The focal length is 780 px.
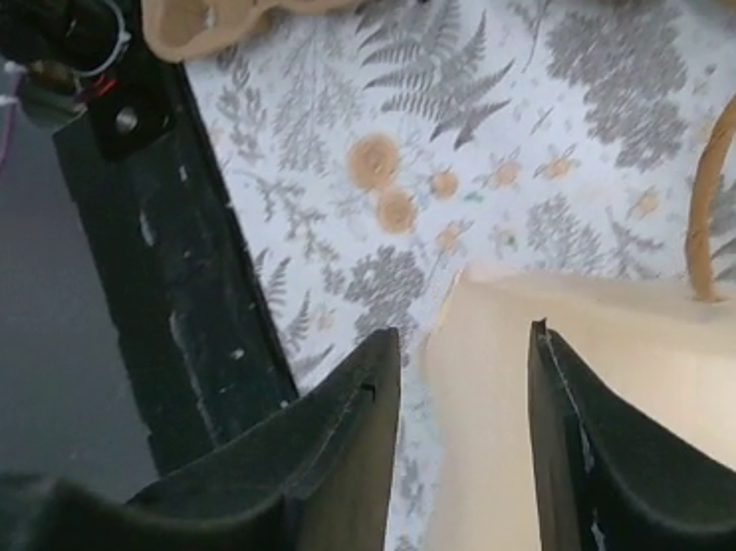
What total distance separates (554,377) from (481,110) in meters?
0.427

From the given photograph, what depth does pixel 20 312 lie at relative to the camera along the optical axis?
680 mm

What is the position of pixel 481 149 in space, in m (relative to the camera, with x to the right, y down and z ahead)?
(0.076, -0.085, 0.516)

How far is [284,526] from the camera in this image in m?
0.063

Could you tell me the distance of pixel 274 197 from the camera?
1.912ft

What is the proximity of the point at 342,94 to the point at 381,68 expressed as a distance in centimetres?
3.5

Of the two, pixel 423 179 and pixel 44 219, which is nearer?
pixel 423 179

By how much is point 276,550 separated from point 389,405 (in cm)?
6.8

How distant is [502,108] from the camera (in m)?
0.512

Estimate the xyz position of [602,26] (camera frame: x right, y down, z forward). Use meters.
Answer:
(0.152, -0.162, 0.487)

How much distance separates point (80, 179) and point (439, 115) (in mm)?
314

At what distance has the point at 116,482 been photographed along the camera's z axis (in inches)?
24.38

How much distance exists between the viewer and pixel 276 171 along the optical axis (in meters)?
0.584

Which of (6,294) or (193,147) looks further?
(6,294)

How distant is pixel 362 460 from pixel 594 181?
1.371 ft

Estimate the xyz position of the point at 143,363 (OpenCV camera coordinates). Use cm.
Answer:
(-16.8, 6.6, 61.9)

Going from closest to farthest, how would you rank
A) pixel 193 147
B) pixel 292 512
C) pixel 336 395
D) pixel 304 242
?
pixel 292 512 < pixel 336 395 < pixel 304 242 < pixel 193 147

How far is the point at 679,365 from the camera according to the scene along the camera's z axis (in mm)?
434

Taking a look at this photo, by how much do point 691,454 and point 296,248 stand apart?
496 mm

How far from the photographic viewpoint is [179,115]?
24.85 inches

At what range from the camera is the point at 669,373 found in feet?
1.429

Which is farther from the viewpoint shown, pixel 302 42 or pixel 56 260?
pixel 56 260

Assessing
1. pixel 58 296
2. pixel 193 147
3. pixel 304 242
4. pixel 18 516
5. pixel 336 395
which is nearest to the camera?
pixel 18 516
